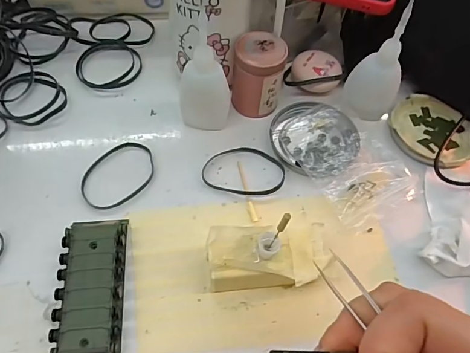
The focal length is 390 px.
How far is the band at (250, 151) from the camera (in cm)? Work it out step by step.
Edges: (205, 163), (285, 179)
Real size ≈ 7.0 cm
Size in pixels = √((285 − 205)² + (179 − 163)²) = 82 px
Depth = focal length × real size ÷ size in pixels = 390 × 7.0 ÷ 82 = 33.3 cm
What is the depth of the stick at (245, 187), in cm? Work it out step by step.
Edges: (238, 161), (255, 222)
Real size ≈ 5.4 cm
Size in pixels = √((255 − 238)² + (222 − 161)²) = 63 px
Depth = focal length × real size ÷ size in pixels = 390 × 5.4 ÷ 63 = 33.4 cm
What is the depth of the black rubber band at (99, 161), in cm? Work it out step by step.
Edges: (83, 198), (151, 152)
Real size ≈ 7.0 cm
Size in pixels = √((151 − 83)² + (198 − 152)²) = 82 px
Depth = focal length × real size ÷ size in pixels = 390 × 7.0 ÷ 82 = 33.3 cm
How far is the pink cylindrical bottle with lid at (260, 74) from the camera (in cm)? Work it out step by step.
Edges: (262, 31), (256, 118)
Real size ≈ 7.9 cm
Size in pixels = √((262 − 256)² + (118 − 31)²) = 87 px
Depth = focal length × real size ÷ size in pixels = 390 × 7.9 ÷ 87 = 35.4 cm
